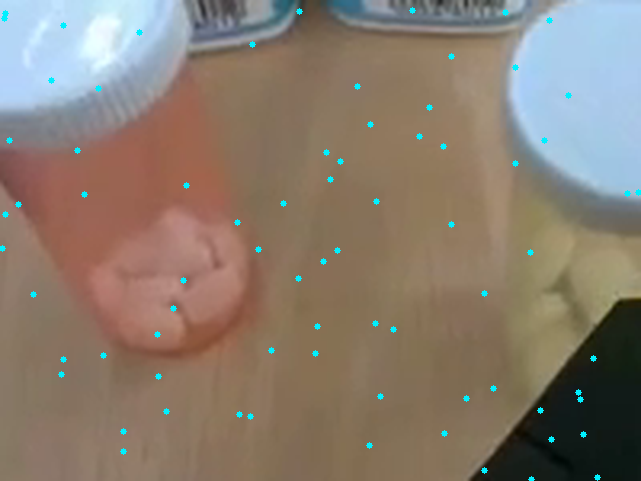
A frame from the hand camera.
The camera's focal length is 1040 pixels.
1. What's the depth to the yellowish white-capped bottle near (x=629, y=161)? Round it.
About 9 centimeters
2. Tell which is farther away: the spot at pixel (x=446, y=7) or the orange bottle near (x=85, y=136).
The spot at pixel (x=446, y=7)
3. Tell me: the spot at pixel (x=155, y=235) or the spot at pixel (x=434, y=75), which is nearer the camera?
The spot at pixel (x=155, y=235)
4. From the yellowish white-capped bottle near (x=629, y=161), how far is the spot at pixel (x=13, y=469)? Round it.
About 9 centimeters
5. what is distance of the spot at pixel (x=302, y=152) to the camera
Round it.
About 17 centimeters
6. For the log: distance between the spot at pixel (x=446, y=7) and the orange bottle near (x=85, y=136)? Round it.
About 8 centimeters
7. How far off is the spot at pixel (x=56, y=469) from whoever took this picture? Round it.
About 15 centimeters
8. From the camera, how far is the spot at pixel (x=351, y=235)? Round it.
About 16 centimeters
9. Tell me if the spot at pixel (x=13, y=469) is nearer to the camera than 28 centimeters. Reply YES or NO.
YES
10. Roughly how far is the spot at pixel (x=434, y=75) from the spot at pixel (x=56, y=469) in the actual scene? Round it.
About 8 centimeters
